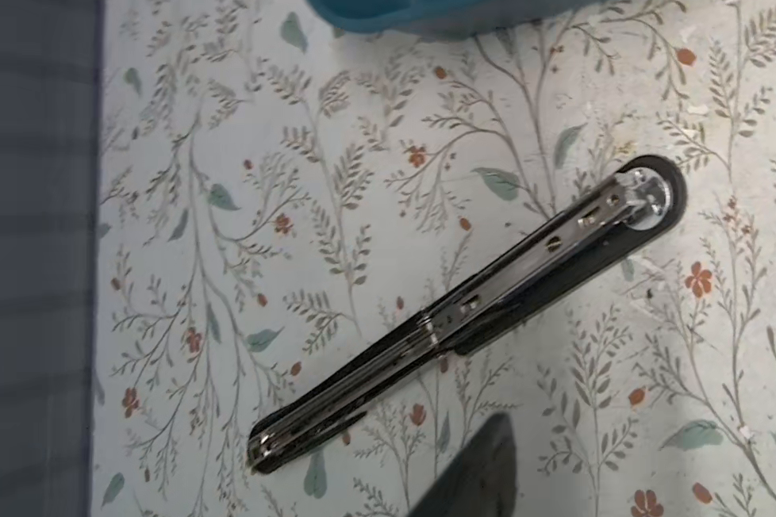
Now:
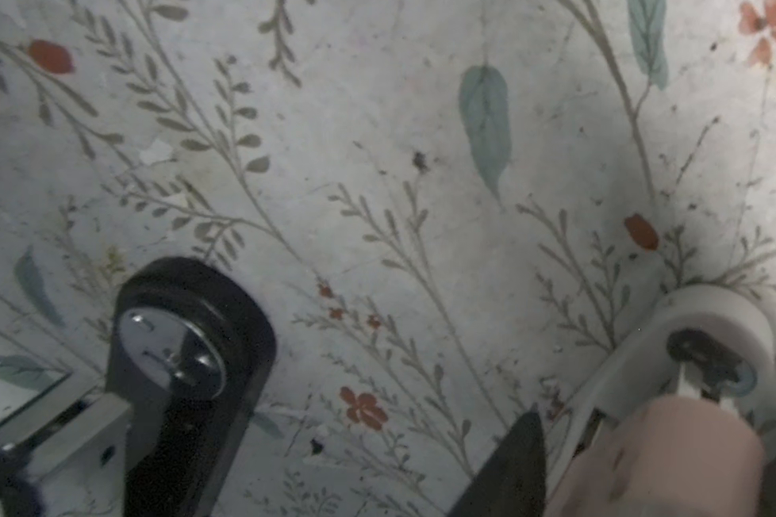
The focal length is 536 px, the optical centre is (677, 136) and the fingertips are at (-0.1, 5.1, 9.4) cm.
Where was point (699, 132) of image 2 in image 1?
out of view
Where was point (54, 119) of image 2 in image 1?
[661, 78]
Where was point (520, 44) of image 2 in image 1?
out of view
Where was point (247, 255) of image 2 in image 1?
[703, 170]
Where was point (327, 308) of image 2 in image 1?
[724, 213]
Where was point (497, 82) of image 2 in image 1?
out of view
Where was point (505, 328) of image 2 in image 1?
out of view
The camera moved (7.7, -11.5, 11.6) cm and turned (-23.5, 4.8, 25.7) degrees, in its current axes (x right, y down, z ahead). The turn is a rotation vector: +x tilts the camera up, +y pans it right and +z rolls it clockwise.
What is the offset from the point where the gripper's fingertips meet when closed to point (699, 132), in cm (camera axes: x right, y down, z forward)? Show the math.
Same point in image 1: out of view, so can't triangulate
Depth by eye ≈ 9.6 cm
Right of the camera = (x - centre x) · depth / focal length = (699 - 677) · 9.6 / 536 = 0.4 cm
Down from the camera = (y - centre y) · depth / focal length = (132 - 136) · 9.6 / 536 = -0.1 cm
Offset = (right, down, depth) - fingertips = (0.4, -0.1, 9.6) - (-0.1, 5.1, 9.4) = (0.5, -5.2, 0.2) cm
Between the fingers? no
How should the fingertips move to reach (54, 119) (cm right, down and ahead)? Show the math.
Same point in image 1: (661, 78)
Lens distortion: small
Corrected for the turn = (661, 78) rotated by (23.5, -4.8, -25.7) degrees = (530, -136)
Disparity in x = 530 - 54 = 476 px
Pixels from centre = 530 - 677 = -147 px
Depth = (focal length · move right - pixels from centre · move ahead) / disparity = (536 · 7.7 - (-147) · 11.6) / 476 = (4127.2 - (-1705.2)) / 476 = 5832.4 / 476 = 12.3 cm
Right of the camera = (x - centre x) · depth / focal length = (54 - 677) · 12.3 / 536 = -14.3 cm
Down from the camera = (y - centre y) · depth / focal length = (119 - 136) · 12.3 / 536 = -0.4 cm
Offset = (right, down, depth) - fingertips = (-14.3, -0.4, 12.3) - (-0.1, 5.1, 9.4) = (-14.2, -5.5, 2.9) cm
Between the fingers? no
